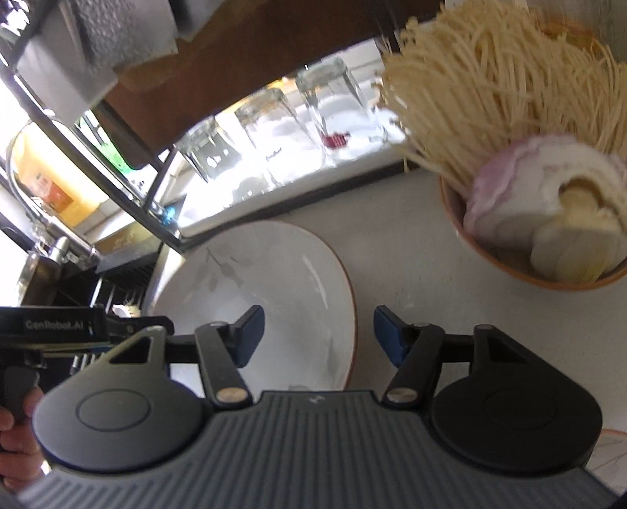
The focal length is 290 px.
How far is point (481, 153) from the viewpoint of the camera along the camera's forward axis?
0.334 ft

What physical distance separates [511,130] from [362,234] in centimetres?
14.0

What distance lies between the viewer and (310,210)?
263mm

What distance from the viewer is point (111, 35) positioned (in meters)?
0.134

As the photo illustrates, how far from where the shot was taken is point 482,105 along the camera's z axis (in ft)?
0.368

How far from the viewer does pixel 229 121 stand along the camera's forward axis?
28.0 centimetres

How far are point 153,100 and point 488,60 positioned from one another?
29.4 centimetres

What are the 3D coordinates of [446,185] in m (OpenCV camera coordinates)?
(0.059, -0.025, 0.124)

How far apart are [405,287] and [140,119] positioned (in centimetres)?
31.1

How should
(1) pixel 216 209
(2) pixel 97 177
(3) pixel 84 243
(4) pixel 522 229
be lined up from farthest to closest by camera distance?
(3) pixel 84 243 → (1) pixel 216 209 → (2) pixel 97 177 → (4) pixel 522 229

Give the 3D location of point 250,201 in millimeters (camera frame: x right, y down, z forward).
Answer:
(-65, -38, 277)

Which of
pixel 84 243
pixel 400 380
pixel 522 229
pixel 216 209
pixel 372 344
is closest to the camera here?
pixel 400 380

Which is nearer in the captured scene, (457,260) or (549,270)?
(549,270)

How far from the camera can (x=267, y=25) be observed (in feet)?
0.617

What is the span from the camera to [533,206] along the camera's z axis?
82 mm

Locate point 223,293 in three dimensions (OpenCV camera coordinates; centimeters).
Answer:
(-8.3, 4.7, 24.5)

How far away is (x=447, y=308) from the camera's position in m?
0.163

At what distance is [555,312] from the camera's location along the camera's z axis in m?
0.127

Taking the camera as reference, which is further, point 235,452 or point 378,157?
point 378,157

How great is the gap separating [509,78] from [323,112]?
18.5 centimetres

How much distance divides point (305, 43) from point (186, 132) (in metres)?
0.165

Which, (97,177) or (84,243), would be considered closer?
(97,177)

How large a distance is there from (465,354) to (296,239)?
0.476ft
